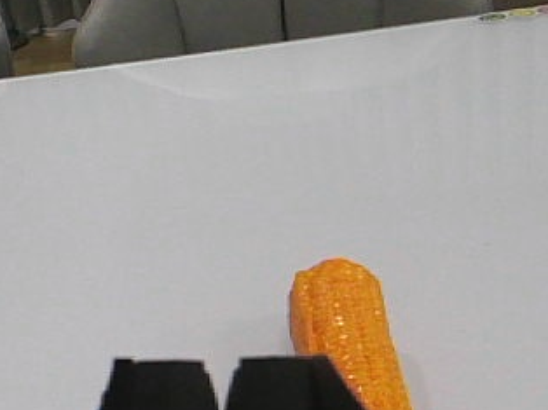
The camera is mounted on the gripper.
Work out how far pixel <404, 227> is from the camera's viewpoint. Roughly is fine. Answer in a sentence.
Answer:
I'd say 522 millimeters.
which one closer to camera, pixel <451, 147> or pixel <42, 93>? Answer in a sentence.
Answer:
Pixel <451, 147> sits closer.
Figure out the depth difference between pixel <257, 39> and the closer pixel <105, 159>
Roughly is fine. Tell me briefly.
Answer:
Something like 409 millimeters.
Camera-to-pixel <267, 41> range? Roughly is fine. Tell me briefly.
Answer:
1077 millimeters, roughly.
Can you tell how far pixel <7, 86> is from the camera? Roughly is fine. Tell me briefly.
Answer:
Close to 862 millimeters.
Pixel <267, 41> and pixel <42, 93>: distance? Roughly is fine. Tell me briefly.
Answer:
~347 millimeters
